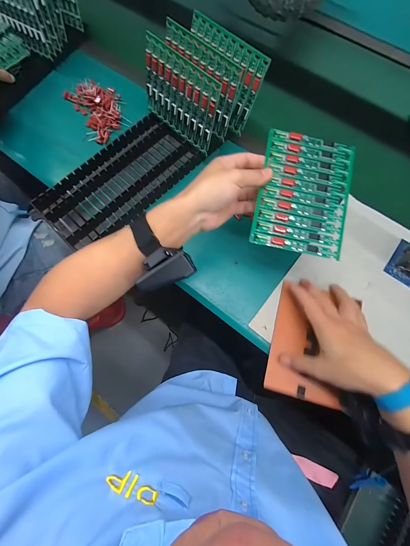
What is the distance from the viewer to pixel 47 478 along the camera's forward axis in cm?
18.2

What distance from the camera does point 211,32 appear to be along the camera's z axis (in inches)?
15.81

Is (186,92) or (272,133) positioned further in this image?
(186,92)

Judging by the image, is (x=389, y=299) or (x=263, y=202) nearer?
(x=263, y=202)

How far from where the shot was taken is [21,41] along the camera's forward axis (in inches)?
19.08

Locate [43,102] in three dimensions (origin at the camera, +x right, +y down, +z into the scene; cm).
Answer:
(-34.7, -36.8, 51.9)

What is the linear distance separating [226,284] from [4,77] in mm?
588

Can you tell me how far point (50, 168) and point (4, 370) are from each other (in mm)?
433

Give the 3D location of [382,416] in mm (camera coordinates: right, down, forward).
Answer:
(205, 166, 279)

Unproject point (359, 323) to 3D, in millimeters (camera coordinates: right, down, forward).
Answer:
(214, 70, 336)

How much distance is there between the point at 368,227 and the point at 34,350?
20.82 inches

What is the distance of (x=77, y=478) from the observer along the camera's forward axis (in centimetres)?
19.6

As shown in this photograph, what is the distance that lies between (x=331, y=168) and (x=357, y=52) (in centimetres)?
57.8

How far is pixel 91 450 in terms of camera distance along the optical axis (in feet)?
0.72

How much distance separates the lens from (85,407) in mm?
298

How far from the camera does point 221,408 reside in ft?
1.42

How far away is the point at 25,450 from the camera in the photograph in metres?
0.19

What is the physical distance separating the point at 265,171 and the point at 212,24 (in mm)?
292

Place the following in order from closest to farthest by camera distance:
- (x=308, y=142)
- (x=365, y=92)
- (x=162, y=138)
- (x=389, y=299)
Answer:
(x=308, y=142)
(x=389, y=299)
(x=162, y=138)
(x=365, y=92)

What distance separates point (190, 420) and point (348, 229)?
422 mm

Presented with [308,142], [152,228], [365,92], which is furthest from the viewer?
[365,92]

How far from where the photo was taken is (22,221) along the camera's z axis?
0.58 meters

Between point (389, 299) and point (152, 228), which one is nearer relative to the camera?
point (152, 228)
